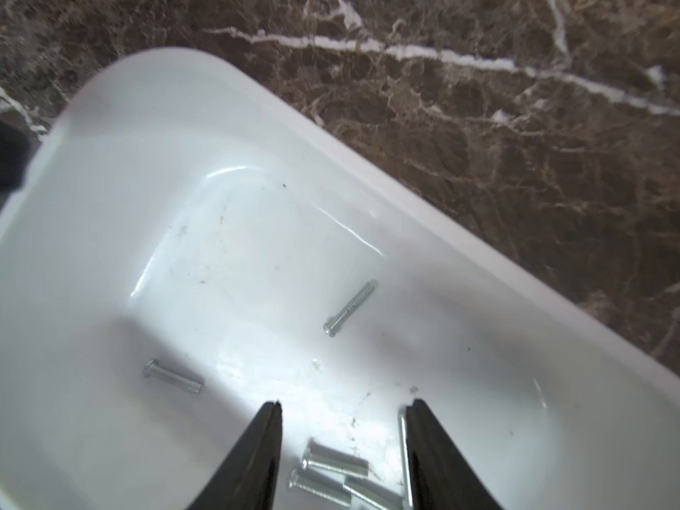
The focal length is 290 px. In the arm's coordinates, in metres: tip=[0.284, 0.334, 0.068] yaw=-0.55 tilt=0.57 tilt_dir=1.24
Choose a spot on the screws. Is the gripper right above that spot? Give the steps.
Screws: pixel (333, 461)
Where the gripper would land: (354, 372)
Gap right in the image: about -0.011 m
Gap up in the image: about -0.042 m
Image right, in the arm's axes = (cos(yaw), sin(yaw)) = (cos(-0.55), sin(-0.55)) = (0.853, -0.523)
Image up, in the arm's axes = (-sin(yaw), cos(yaw)) = (0.523, 0.853)
Move = gap right * image right + gap up * image up = -0.011 * (0.853, -0.523) + (-0.042) * (0.523, 0.853) = (-0.031, -0.030) m
Goal = tip + move = (0.284, 0.334) + (-0.031, -0.030) = (0.253, 0.304) m
Distance to move = sqrt((-0.031)^2 + (-0.030)^2) = 0.043 m
Lined up (within 0.02 m)? 0.043 >= 0.02, so no
